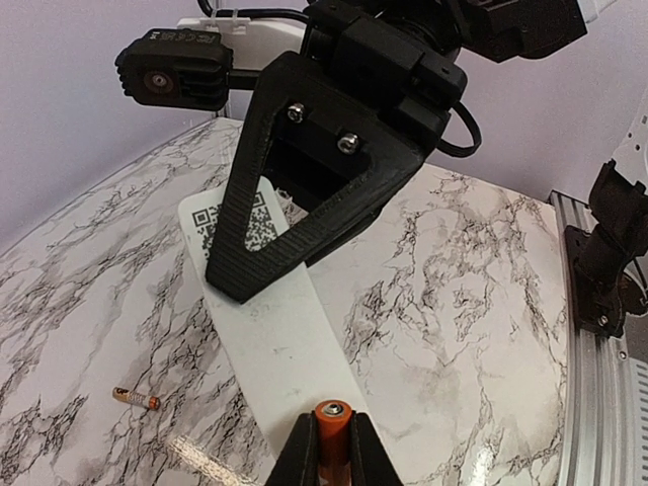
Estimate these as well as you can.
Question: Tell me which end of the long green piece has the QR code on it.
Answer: The long piece with the QR code at its far end is white, not green.

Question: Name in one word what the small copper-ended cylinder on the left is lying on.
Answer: Table

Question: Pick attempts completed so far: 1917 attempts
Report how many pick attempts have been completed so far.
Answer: 1917 attempts

Question: What is the depth separation between the QR sticker at 258,225 and the surface at 572,38, the farther of the two, in metres? Format: JSON
Answer: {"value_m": 0.021}

Question: camera to the spot at 285,334 distance pls
Give it in metres. Format: JSON
Answer: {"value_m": 0.104}

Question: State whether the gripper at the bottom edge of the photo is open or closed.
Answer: Closed on an orange object

